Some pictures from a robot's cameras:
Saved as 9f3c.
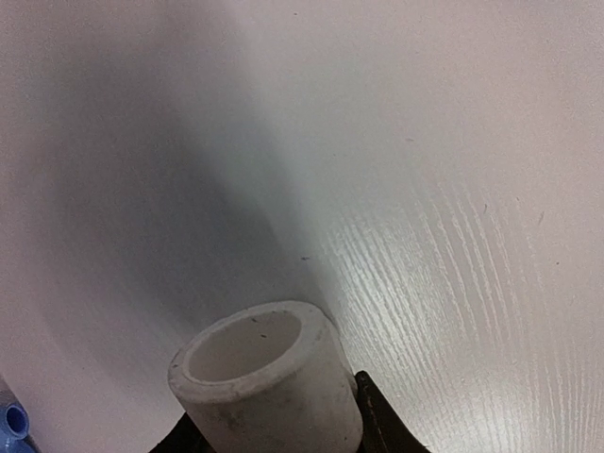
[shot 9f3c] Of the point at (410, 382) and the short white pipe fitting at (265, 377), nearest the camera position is the short white pipe fitting at (265, 377).
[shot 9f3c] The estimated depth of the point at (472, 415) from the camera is 11.2 centimetres.
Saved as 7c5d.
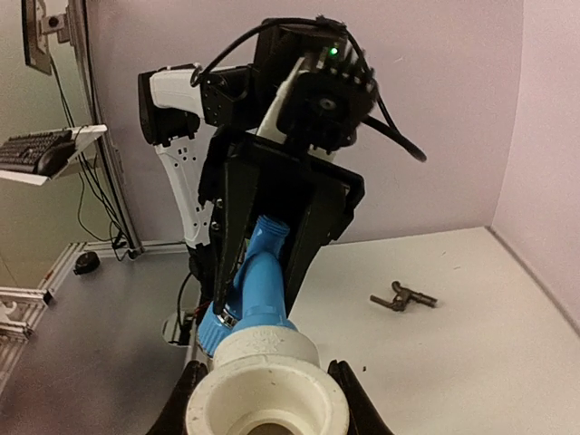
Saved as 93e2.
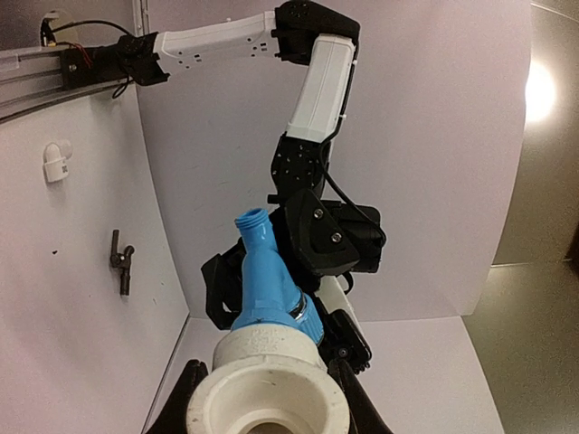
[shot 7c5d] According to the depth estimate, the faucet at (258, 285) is 13.3 centimetres from the camera.
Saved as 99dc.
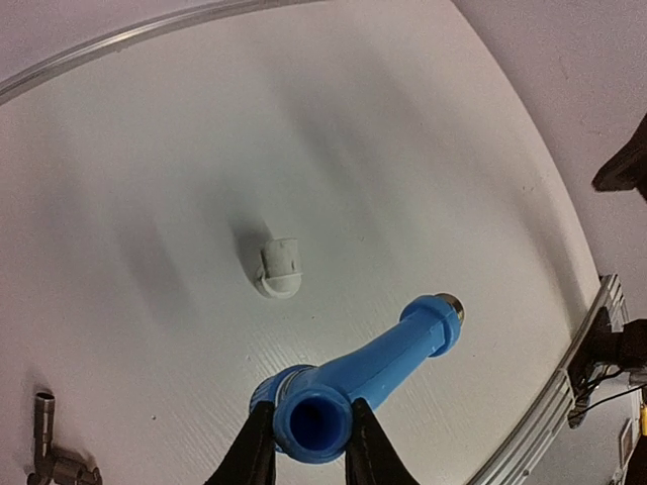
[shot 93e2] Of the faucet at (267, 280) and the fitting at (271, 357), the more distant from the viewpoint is the faucet.
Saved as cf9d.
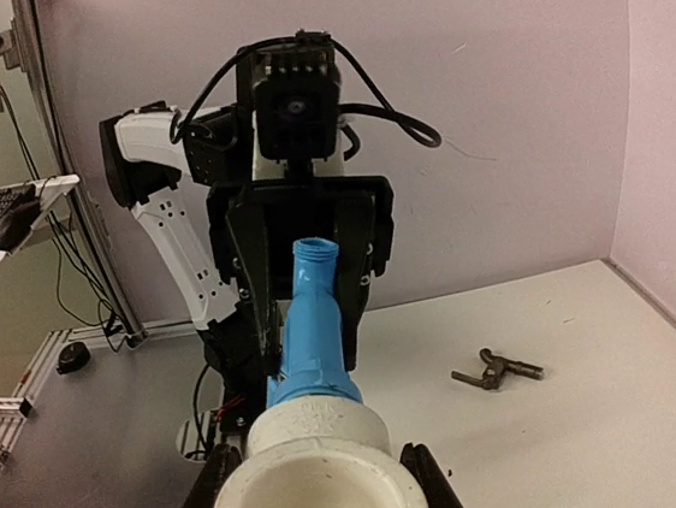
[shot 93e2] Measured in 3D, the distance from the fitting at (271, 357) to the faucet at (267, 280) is 6.6 centimetres.
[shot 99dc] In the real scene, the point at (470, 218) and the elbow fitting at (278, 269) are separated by 29.6 centimetres, point to point.
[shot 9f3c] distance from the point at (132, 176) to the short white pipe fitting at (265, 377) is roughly 7.6 centimetres
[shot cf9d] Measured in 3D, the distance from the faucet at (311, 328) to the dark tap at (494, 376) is 50.9 centimetres.
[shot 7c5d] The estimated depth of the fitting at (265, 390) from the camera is 6.8 centimetres.
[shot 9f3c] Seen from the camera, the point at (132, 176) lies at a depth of 9.5 centimetres.
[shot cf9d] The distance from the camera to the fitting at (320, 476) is 6.9 centimetres.
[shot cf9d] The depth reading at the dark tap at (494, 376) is 56.4 centimetres.
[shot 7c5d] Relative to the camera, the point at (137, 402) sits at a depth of 42.6 centimetres.
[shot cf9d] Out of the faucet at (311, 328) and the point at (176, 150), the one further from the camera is the point at (176, 150).
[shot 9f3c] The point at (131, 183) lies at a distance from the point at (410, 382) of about 12.3 centimetres.
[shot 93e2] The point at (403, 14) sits 54.0 centimetres from the camera.
